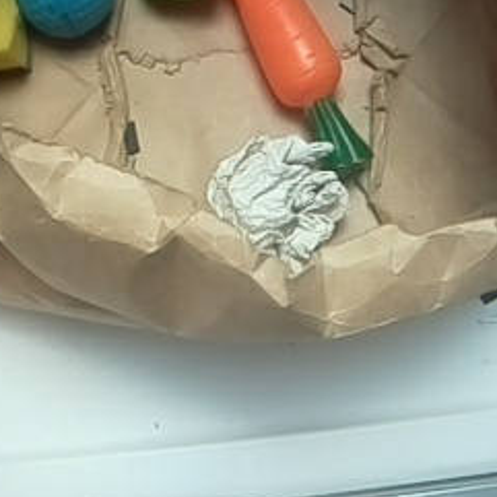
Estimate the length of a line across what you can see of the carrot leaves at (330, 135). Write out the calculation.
Physical size ≈ 3.4 cm
Edges: (310, 107), (360, 176)
Size in pixels = √((360 - 310)² + (176 - 107)²) = 85 px
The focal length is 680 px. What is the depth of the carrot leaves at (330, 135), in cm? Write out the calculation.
Depth = focal length · physical size / size in pixels = 680 · 3.4 / 85 = 27.2 cm
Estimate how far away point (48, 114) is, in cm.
28.6
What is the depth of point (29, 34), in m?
0.288
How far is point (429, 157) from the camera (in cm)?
27.5
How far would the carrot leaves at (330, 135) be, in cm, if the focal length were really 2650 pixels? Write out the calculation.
Depth = focal length · physical size / size in pixels = 2650 · 3.4 / 85 = 106.0 cm
